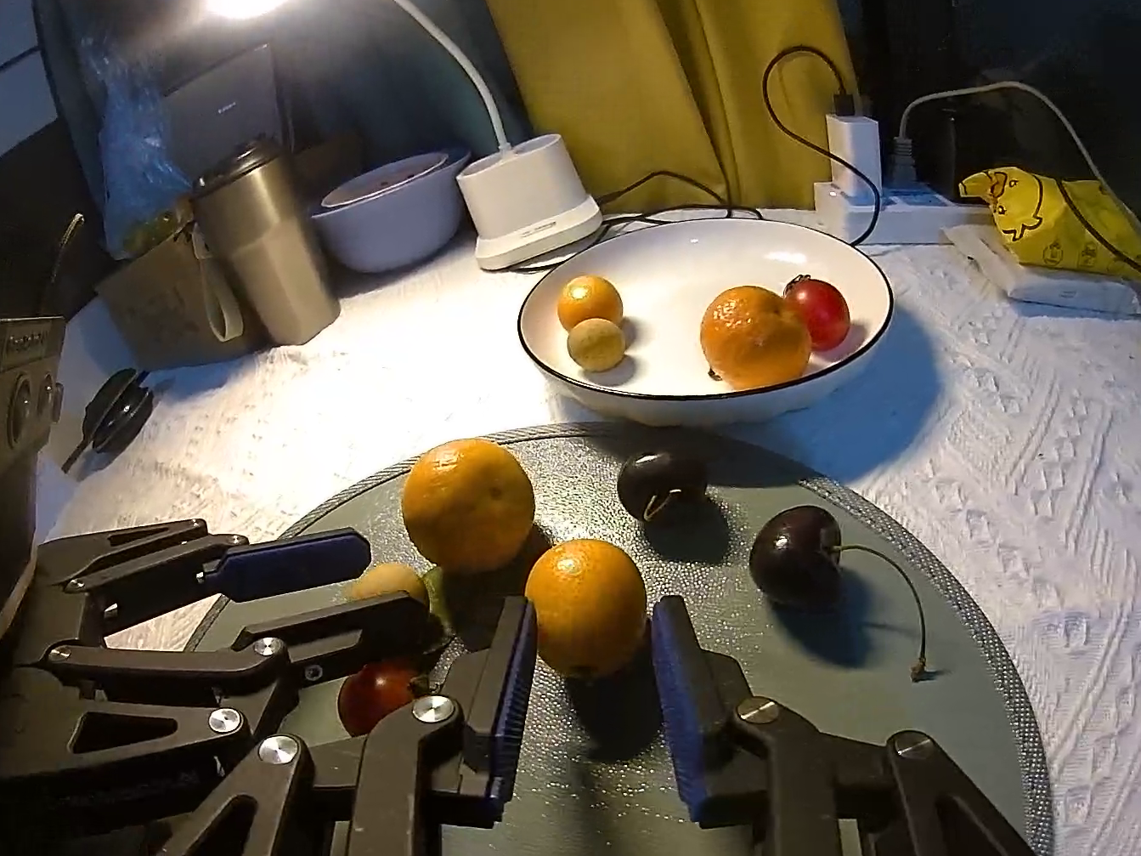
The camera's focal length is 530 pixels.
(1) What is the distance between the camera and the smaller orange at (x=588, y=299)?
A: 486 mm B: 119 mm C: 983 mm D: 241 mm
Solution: D
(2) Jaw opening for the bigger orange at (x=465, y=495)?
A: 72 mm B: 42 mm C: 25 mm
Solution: B
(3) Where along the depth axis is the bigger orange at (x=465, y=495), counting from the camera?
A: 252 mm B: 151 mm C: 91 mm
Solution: B
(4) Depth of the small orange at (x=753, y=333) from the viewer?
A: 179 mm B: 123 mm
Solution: A
